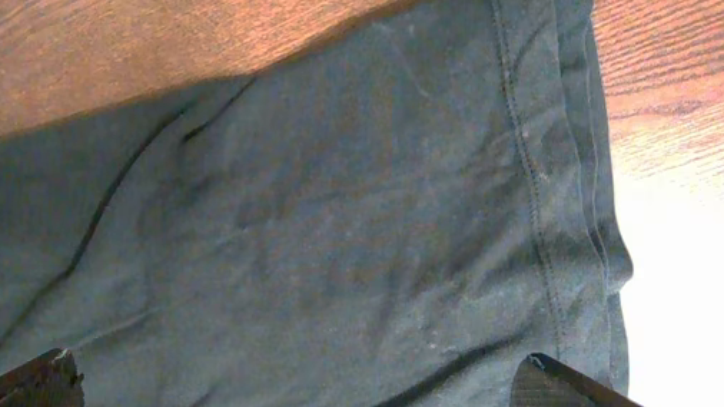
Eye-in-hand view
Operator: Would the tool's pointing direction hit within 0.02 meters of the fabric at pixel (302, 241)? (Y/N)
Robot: N
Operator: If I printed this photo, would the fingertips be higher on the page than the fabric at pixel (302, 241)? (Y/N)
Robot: N
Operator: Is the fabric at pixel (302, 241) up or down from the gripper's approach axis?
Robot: down
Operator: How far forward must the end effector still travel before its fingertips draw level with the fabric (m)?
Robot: about 0.141 meters
